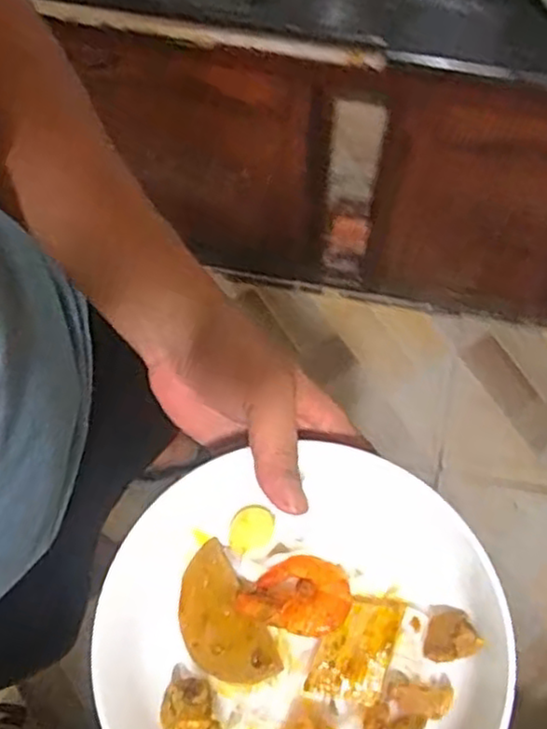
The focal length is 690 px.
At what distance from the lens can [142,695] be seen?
13.22 inches

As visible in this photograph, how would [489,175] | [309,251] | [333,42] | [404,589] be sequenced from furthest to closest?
[309,251]
[489,175]
[333,42]
[404,589]

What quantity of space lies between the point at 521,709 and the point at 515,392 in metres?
0.600

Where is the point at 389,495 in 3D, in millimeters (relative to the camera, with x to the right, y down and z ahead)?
(58, 65, 333)

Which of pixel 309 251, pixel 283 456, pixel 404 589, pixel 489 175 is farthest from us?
pixel 309 251

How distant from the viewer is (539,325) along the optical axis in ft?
4.664

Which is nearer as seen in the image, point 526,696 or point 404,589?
point 404,589

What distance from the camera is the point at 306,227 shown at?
126.0 cm

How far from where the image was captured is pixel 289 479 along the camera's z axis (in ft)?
1.036

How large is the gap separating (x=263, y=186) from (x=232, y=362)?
2.839ft

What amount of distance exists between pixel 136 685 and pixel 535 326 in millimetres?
1265

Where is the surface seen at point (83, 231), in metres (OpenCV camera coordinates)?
(-0.095, -0.065, 0.363)

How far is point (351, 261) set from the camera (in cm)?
139.9

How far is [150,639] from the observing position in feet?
1.147

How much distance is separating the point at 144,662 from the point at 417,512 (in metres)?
0.160

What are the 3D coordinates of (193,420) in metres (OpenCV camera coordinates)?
(-0.043, 0.032, 0.376)

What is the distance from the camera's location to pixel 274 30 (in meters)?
0.864

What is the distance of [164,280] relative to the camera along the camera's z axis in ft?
1.163

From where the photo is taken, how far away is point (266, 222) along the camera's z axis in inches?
49.26

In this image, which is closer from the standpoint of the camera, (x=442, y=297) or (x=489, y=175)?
(x=489, y=175)

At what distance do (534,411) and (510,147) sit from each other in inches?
21.72

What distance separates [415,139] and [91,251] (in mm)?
839

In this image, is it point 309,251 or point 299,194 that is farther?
point 309,251
